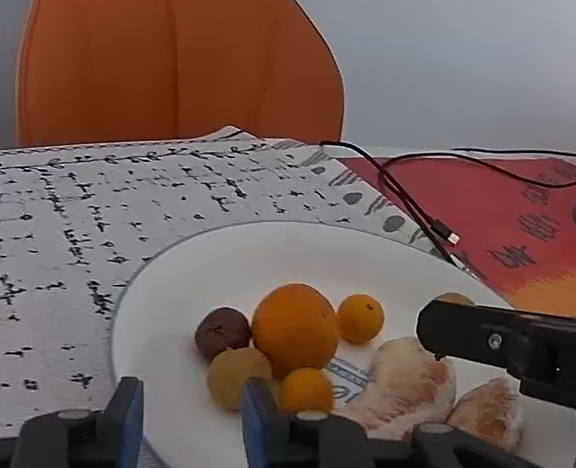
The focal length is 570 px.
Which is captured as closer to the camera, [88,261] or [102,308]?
[102,308]

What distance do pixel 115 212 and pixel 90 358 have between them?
0.432 feet

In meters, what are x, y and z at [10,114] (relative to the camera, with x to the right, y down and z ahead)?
(-0.791, -0.357, 1.471)

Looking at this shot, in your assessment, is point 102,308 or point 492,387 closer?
point 492,387

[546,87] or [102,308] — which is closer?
[102,308]

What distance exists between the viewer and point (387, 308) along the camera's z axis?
0.300m

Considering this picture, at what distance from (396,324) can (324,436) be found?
207 millimetres

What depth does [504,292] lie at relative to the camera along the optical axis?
388 millimetres

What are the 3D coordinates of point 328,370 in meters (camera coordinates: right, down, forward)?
(0.020, 0.064, 0.263)

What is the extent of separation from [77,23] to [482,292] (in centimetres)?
53.9

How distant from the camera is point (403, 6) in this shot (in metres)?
1.059

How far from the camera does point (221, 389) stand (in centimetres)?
21.9

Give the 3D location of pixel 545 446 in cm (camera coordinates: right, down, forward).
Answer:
(11.1, 8.5, 20.7)

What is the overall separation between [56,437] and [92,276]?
21.3 cm

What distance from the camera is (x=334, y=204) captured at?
0.428m

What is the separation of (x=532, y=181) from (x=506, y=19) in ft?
1.282

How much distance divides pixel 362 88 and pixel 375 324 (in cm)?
99.9

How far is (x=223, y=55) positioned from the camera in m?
0.765

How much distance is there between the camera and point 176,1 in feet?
2.373

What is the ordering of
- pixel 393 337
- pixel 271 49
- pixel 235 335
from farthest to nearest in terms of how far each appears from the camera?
pixel 271 49 > pixel 393 337 > pixel 235 335

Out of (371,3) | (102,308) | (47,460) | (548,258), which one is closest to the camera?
(47,460)

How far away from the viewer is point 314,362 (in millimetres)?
238

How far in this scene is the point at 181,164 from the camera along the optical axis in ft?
1.451
